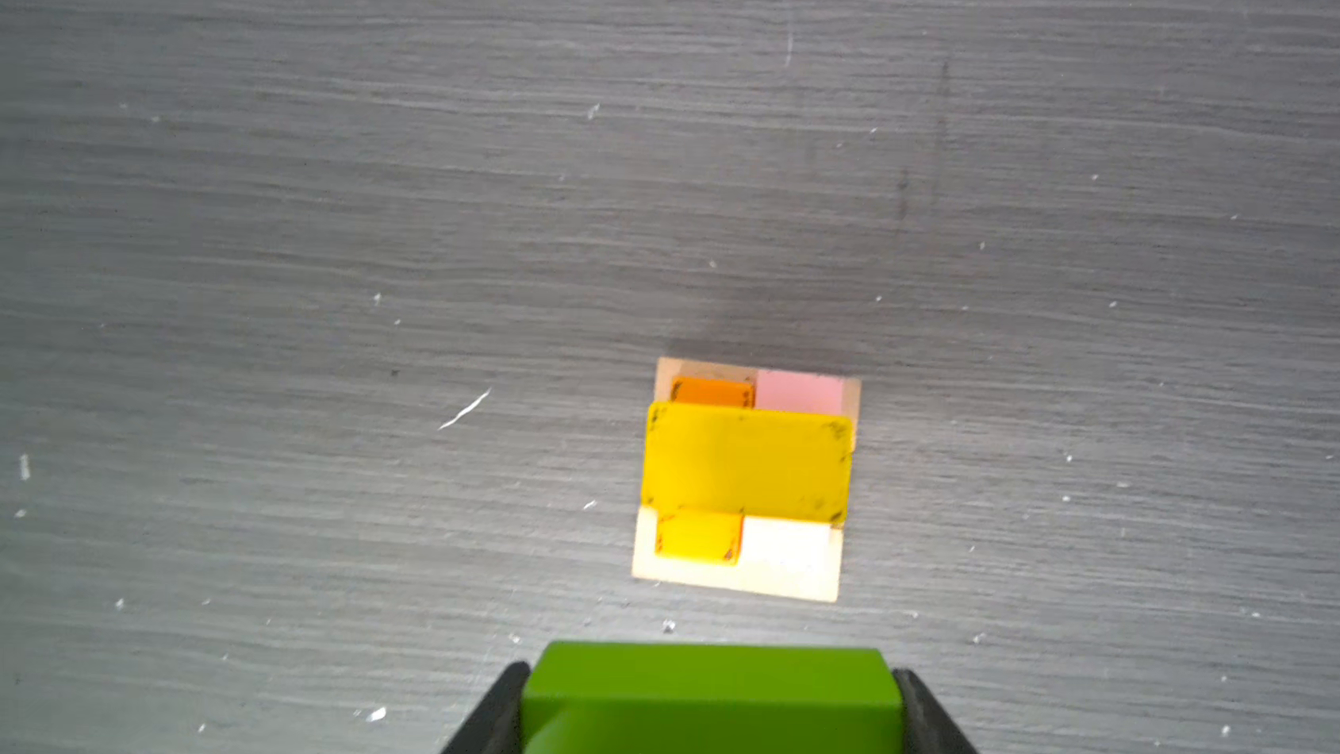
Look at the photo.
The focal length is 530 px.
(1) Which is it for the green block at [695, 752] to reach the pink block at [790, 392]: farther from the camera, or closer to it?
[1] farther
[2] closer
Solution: 1
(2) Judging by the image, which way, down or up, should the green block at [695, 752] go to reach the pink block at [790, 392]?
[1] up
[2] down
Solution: 1
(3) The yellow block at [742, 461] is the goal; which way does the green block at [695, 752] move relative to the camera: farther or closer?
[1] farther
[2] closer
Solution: 1
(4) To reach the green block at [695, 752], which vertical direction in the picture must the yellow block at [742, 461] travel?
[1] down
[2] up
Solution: 1
